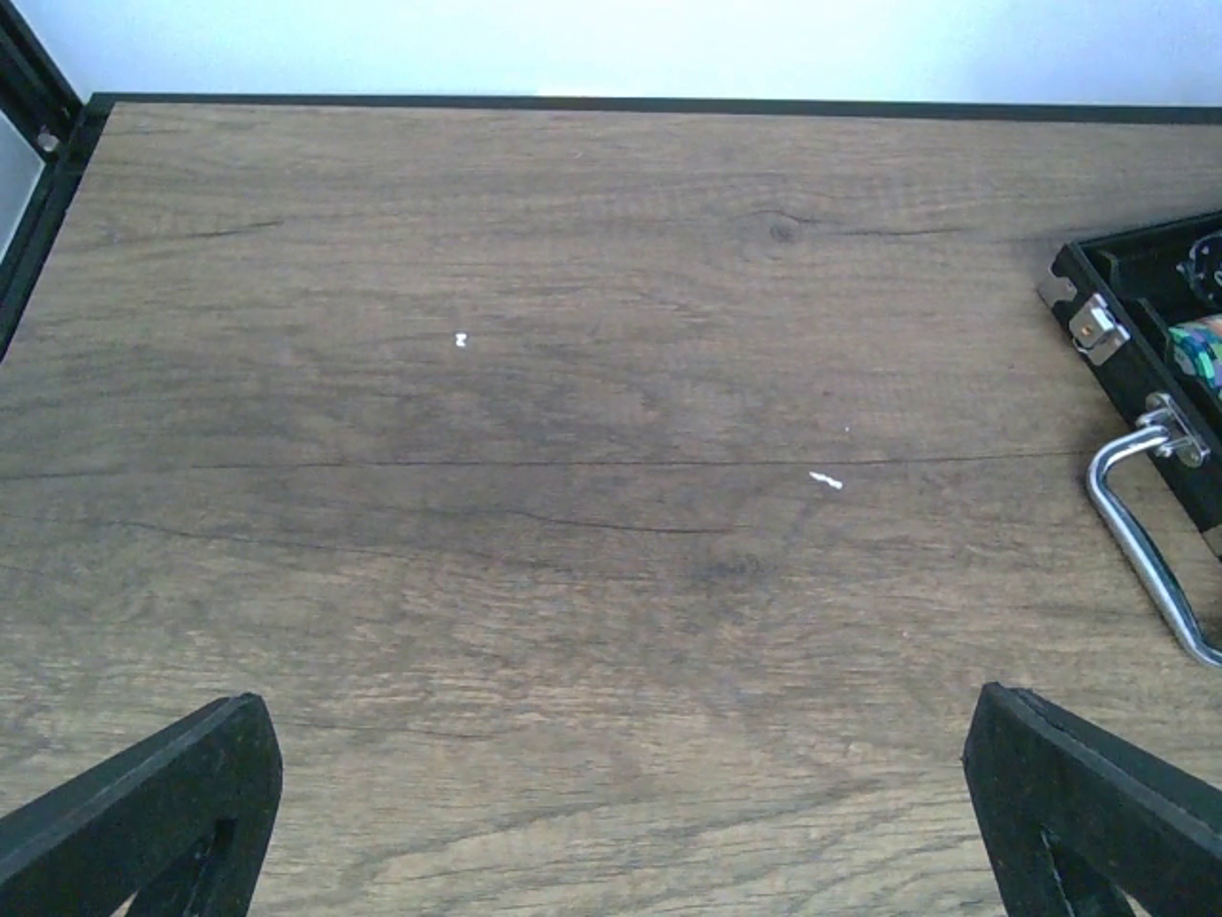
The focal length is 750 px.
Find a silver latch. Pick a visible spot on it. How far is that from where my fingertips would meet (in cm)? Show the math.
Where the fingertips would meet: at (623, 737), depth: about 9.5 cm
Silver latch: at (1100, 335), depth: about 34.1 cm
Forward = object depth - fingertip depth = 34.1 - 9.5 = 24.6 cm
Right of the fingertips: about 22.1 cm
Down from the fingertips: about -9.4 cm
Straight-line distance = sqrt(forward^2 + right^2 + down^2) = sqrt(24.6^2 + 22.1^2 + (-9.4)^2) = 34.4 cm
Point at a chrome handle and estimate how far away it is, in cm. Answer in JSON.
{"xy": [1159, 434], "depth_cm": 31.8}
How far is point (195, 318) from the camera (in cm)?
36.2
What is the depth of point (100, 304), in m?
0.364
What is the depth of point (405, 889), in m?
0.257
